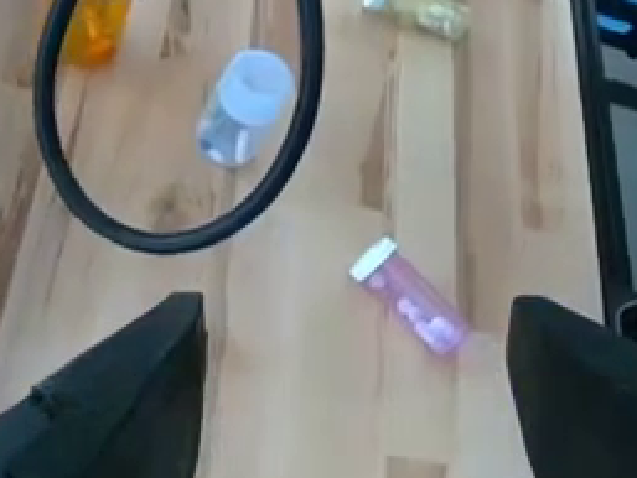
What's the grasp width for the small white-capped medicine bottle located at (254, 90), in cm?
3.1 cm

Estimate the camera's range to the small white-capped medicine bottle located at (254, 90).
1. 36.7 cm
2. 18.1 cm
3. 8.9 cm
1

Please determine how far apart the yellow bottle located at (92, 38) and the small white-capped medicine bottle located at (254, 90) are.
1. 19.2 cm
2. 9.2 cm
2

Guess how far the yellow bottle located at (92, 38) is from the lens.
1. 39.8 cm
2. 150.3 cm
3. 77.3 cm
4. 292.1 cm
1

